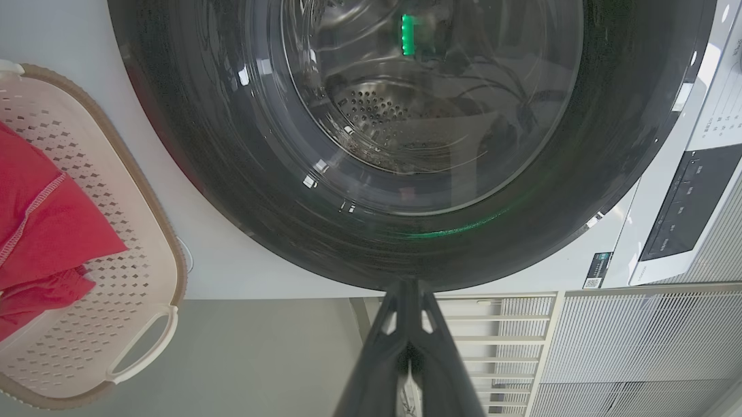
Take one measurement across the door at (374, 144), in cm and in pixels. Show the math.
True size ≈ 47.1 cm
Endpoints: (164, 144), (662, 144)
Apparent size = 662 - 164 = 498 px
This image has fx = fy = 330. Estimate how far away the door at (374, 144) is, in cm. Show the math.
Depth = focal length * true size / apparent size = 330 * 47.1 / 498 = 31.2 cm
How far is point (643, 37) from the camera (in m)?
0.256
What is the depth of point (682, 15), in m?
0.236
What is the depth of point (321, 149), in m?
0.392
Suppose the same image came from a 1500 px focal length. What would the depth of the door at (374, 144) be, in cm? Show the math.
Depth = focal length * true size / apparent size = 1500 * 47.1 / 498 = 141.9 cm
